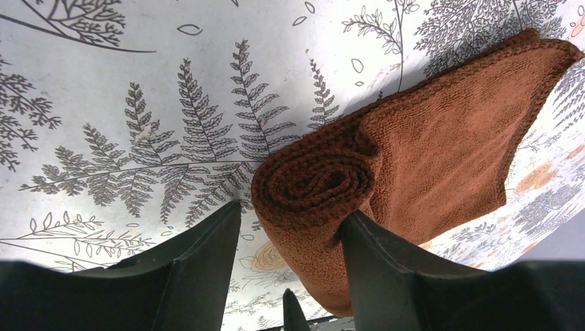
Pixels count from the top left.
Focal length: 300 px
what depth is the rust-brown towel at 407,162 at
(Unit: cm)
About 16.3 cm.

How far left or right of the fingertips is the rust-brown towel at 407,162? (Unit: cm)
6.5 cm right.

